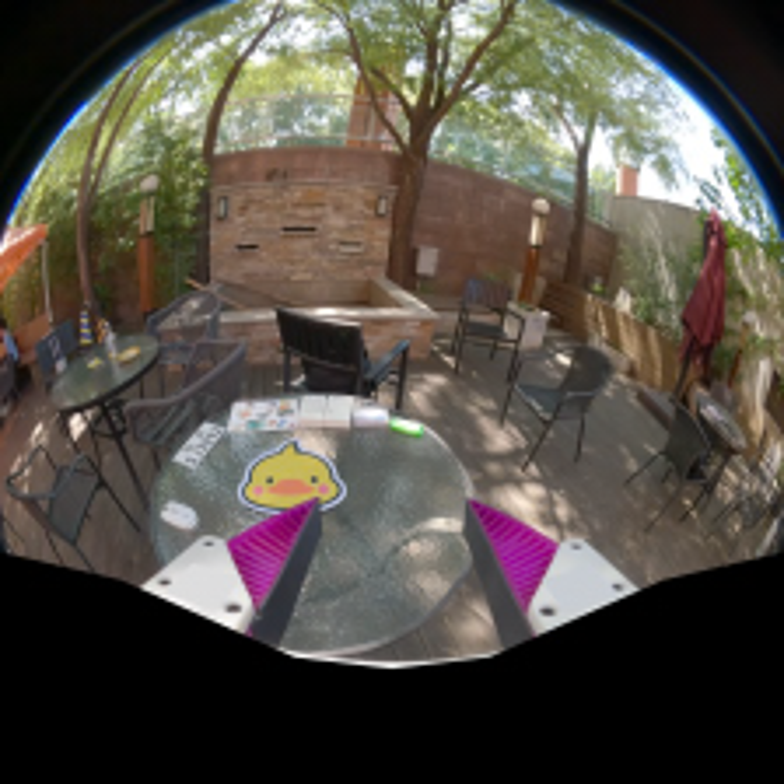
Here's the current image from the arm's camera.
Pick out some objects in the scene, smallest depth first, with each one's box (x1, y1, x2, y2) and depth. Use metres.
1. white box: [140, 536, 252, 634], 0.069 m
2. white box: [528, 539, 637, 634], 0.070 m
3. round glass table: [150, 427, 472, 658], 0.548 m
4. yellow duck cutout: [238, 441, 346, 511], 0.666 m
5. green object: [388, 416, 424, 438], 0.869 m
6. white box: [298, 396, 329, 427], 0.873 m
7. white box: [322, 396, 354, 427], 0.879 m
8. black metal chair: [126, 340, 245, 462], 0.932 m
9. black metal chair: [276, 308, 410, 410], 1.373 m
10. black metal chair: [500, 346, 612, 469], 1.711 m
11. black metal chair: [144, 290, 220, 396], 2.248 m
12. lamp post: [518, 200, 550, 301], 3.378 m
13. black metal chair: [452, 280, 525, 374], 4.045 m

